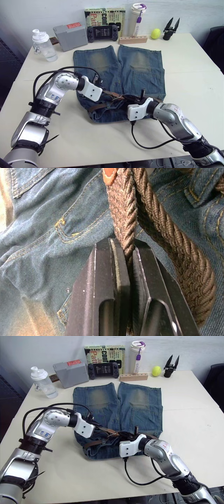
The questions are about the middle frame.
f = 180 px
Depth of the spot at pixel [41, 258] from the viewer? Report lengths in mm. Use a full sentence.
The spot at pixel [41, 258] sits 231 mm from the camera.
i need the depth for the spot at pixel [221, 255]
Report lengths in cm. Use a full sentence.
The range from the camera to the spot at pixel [221, 255] is 11.2 cm.
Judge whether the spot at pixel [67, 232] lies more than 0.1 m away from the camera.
yes
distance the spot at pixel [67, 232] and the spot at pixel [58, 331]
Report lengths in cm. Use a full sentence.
The direct distance between the spot at pixel [67, 232] and the spot at pixel [58, 331] works out to 12.6 cm.
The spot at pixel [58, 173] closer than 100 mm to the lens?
no
